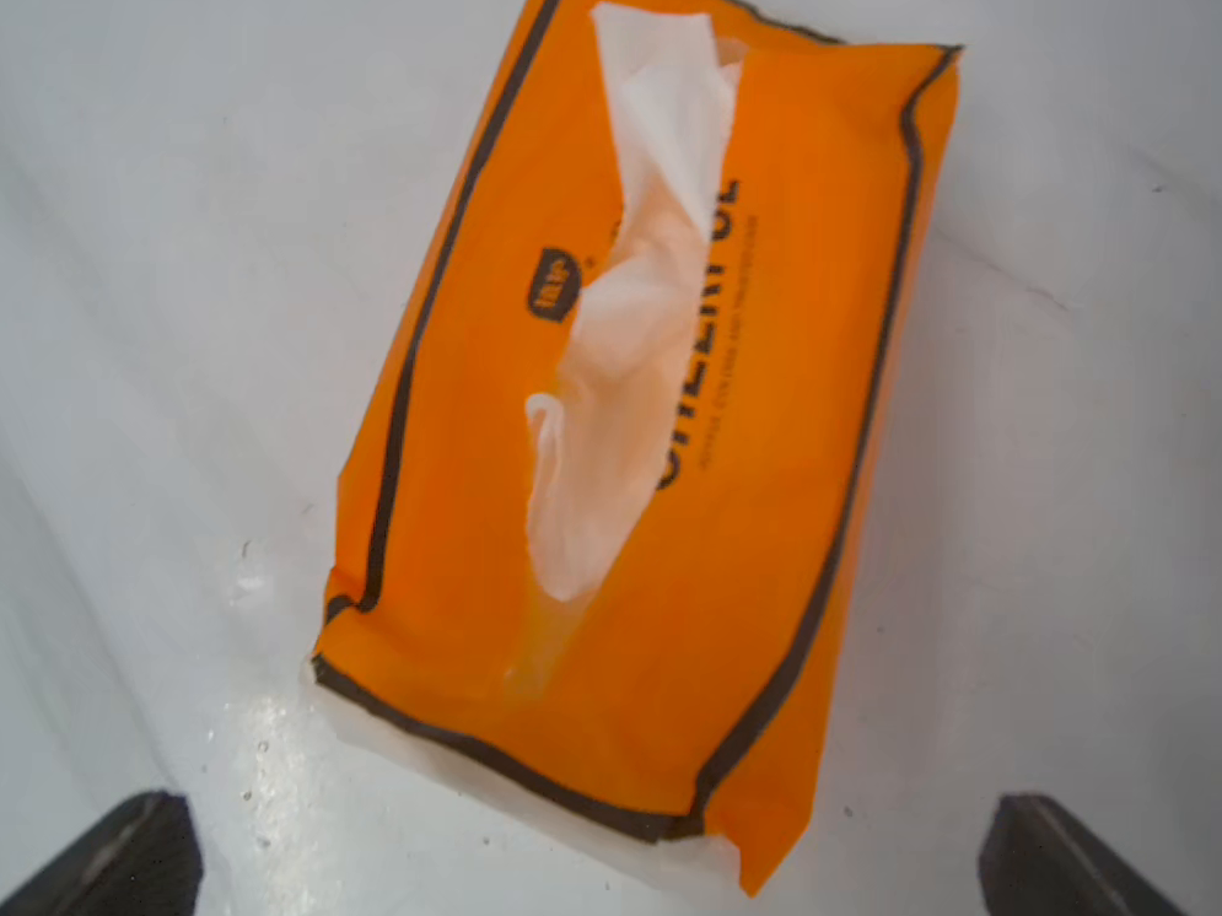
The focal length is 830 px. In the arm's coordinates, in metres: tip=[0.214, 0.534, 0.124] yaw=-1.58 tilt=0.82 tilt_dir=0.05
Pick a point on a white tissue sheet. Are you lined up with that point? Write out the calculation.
White tissue sheet: at (650, 326)
Spot straight below the gripper: (625, 770)
Gap right in the picture ≈ 0.007 m
Gap up in the picture ≈ 0.067 m
Picture right, in the arm's axes = (cos(yaw), sin(yaw)) = (cos(-1.58), sin(-1.58)) = (-0.009, -1.000)
Picture up, in the arm's axes = (-sin(yaw), cos(yaw)) = (1.000, -0.009)
Move = gap right × picture right + gap up × picture up = 0.007 × (-0.009, -1.000) + 0.067 × (1.000, -0.009) = (0.067, -0.008) m
Target = tip + move = (0.214, 0.534) + (0.067, -0.008) = (0.281, 0.526) m
Length of the move = √(0.067² + (-0.008)²) = 0.067 m
Lined up (within 0.02 m)? 0.067 ≥ 0.02, so no
